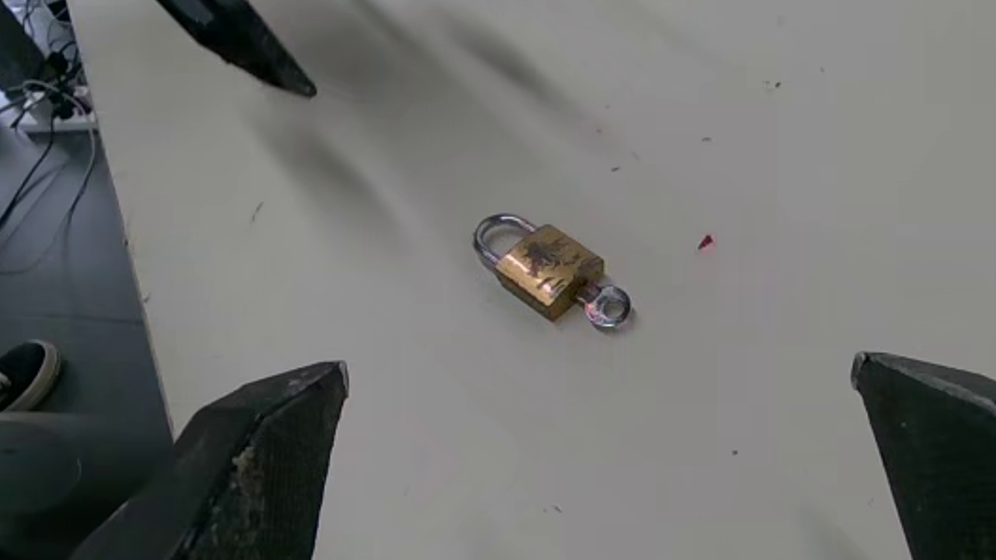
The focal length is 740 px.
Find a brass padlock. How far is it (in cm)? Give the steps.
Position in the image: (546, 268)
Edges: (530, 307), (575, 239)
Apparent size = √((575 − 530)² + (307 − 239)²) = 82 px
Physical size ≈ 2.5 cm
Distance = focal length × physical size / apparent size = 740 × 2.5 / 82 = 22.6 cm
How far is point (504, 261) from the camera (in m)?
0.218
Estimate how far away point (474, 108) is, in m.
0.277
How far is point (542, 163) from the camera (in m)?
0.254
